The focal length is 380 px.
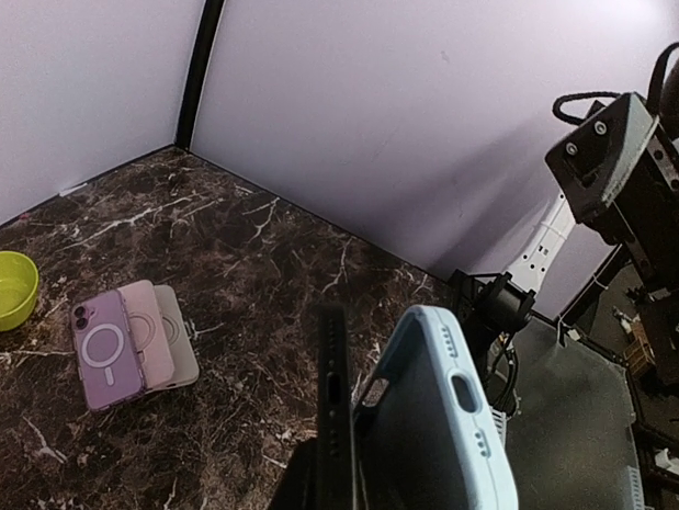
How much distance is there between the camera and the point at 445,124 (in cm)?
66.4

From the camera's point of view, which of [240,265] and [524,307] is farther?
[240,265]

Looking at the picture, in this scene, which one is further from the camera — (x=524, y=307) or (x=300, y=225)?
(x=300, y=225)

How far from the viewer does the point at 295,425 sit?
40.2 cm

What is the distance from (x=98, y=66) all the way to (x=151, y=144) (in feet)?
0.884

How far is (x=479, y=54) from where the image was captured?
58.0 cm

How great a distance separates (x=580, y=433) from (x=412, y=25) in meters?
0.802

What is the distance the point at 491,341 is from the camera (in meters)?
0.572

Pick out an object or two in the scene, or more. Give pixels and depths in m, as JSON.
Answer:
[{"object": "phone", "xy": [335, 398], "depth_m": 0.079}]

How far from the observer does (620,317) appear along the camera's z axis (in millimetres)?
2872

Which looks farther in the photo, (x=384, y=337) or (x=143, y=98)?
(x=143, y=98)

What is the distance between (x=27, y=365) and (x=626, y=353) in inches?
137.44

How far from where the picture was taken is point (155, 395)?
1.186 ft

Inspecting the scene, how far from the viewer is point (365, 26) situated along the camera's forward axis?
62.3 cm

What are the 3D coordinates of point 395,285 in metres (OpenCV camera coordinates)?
(0.102, 0.056, 0.682)

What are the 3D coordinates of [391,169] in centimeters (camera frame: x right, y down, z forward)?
(10.5, -17.2, 74.4)

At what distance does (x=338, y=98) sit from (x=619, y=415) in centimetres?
89.8

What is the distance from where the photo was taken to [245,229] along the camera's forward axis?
651 millimetres
